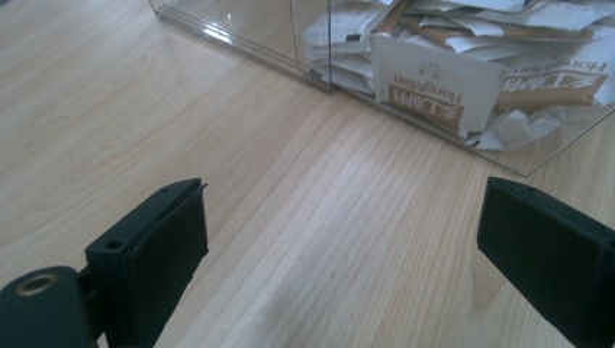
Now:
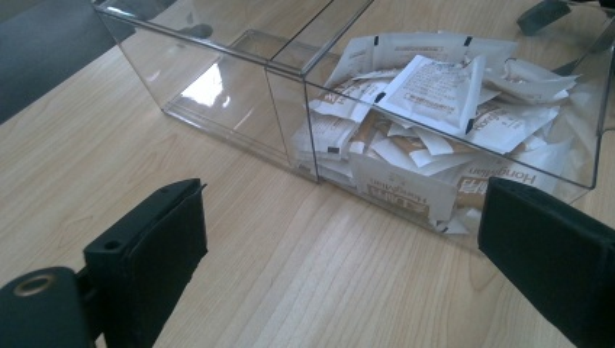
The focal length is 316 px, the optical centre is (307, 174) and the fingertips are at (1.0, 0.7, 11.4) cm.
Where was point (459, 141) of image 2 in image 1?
[510, 24]
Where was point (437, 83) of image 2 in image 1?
out of view
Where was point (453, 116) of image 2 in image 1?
out of view
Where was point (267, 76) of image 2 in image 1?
out of view
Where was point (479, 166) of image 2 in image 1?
[528, 63]
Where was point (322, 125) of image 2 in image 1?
[341, 15]
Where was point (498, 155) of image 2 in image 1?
[561, 38]
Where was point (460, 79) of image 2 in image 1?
out of view
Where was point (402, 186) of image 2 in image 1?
[433, 80]
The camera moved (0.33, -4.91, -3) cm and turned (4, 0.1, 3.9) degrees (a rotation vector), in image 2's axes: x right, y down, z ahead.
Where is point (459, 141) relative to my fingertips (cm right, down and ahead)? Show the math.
In image 1: (510, 24)
Lens distortion: small
Without the rotation = (510, 24) rotated by (-4, -0.1, -3.9) degrees = (493, 38)
Shift in y = 38 - 141 = -103 px
Pixels from centre = 38 - 174 = -136 px
Depth = (focal length * move down - pixels from centre * move ahead) / shift = (316 * (-4.91) - (-136) * (-3)) / (-103) = (-1551.56 - 408) / (-103) = -1959.56 / (-103) = 19.0 cm
Right of the camera = (x - centre x) * depth / focal length = (459 - 307) * 19.0 / 316 = 9.1 cm
Down from the camera = (y - centre y) * depth / focal length = (141 - 174) * 19.0 / 316 = -2.0 cm
Offset = (right, down, depth) - fingertips = (9.1, -2.0, 19.0) - (1.0, 0.7, 11.4) = (8.1, -2.7, 7.6) cm
Would closing now pinch that exact spot? no
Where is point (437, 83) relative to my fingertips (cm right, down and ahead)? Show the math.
In image 1: out of view, so can't triangulate
Depth by eye ≈ 19.8 cm
Right of the camera = (x - centre x) * depth / focal length = (437 - 307) * 19.8 / 316 = 8.1 cm
Down from the camera = (y - centre y) * depth / focal length = (83 - 174) * 19.8 / 316 = -5.7 cm
Offset = (right, down, depth) - fingertips = (8.1, -5.7, 19.8) - (1.0, 0.7, 11.4) = (7.1, -6.4, 8.4) cm
Would closing now pinch that exact spot? no
